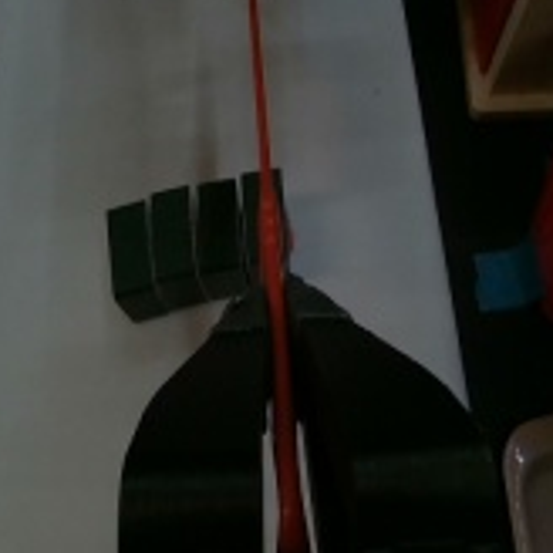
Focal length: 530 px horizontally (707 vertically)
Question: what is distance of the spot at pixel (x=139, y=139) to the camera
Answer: about 32.0 centimetres

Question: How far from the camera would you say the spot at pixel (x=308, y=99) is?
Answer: about 31.9 centimetres

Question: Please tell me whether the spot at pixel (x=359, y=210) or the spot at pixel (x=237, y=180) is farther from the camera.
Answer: the spot at pixel (x=359, y=210)

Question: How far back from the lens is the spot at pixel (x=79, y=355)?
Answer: about 28.7 centimetres

